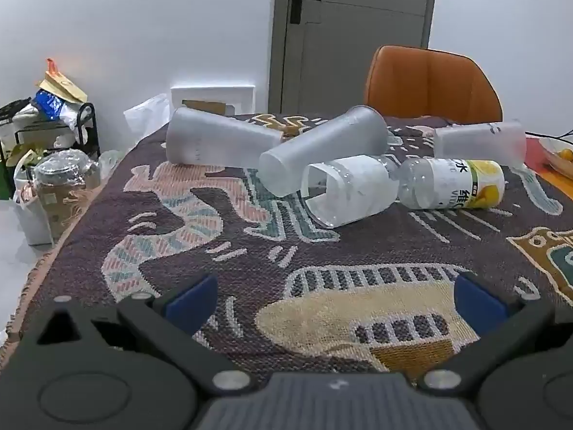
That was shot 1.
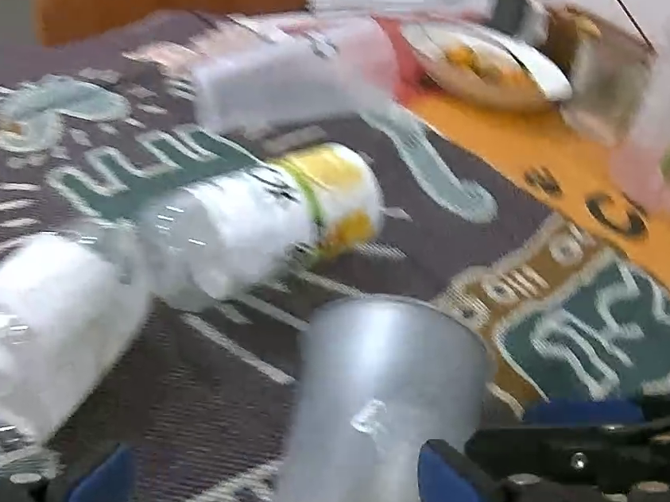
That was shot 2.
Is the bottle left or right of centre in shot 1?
right
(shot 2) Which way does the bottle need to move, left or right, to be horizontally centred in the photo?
right
